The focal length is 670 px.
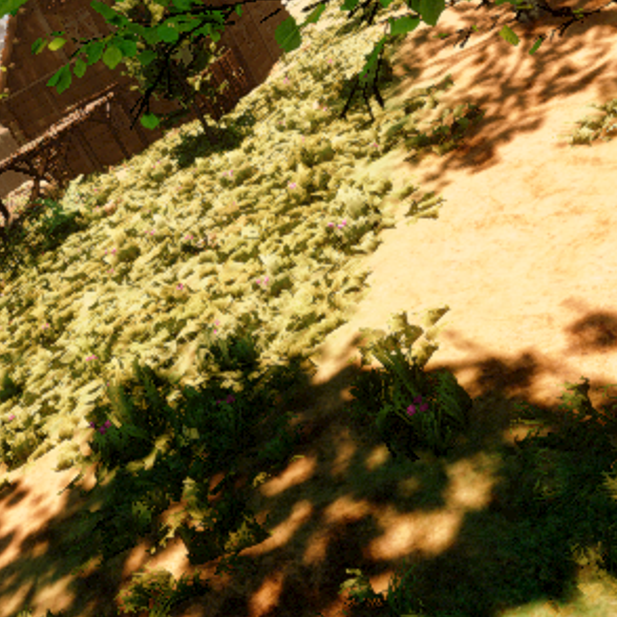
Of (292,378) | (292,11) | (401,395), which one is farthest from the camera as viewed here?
(292,11)

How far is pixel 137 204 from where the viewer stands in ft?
39.6

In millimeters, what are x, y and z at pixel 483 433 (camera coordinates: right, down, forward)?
(1014, 697, 4449)

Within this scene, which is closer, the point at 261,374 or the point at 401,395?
the point at 401,395

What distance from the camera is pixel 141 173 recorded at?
1410 cm

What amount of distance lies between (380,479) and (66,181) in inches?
806

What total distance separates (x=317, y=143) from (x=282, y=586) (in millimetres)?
6994

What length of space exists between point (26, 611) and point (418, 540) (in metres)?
2.75

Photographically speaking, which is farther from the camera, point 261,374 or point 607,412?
point 261,374

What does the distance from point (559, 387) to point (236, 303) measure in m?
3.85

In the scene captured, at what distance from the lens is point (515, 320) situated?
17.6 ft

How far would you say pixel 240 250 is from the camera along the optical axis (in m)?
8.57

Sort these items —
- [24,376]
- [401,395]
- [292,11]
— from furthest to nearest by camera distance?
[292,11]
[24,376]
[401,395]

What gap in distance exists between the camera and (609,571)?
3458mm

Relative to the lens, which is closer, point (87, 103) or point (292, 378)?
point (292, 378)

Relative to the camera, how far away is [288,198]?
29.8 feet

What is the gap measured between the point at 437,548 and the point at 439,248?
11.3 ft

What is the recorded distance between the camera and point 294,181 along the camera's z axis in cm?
918

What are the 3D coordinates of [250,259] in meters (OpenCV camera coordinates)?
(-0.74, -0.64, 8.25)

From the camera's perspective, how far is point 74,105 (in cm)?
2005

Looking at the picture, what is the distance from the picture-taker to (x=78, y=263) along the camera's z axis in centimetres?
1094

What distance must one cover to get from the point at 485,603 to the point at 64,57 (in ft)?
70.3

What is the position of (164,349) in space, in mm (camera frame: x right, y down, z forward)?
(-1563, 399, 7218)
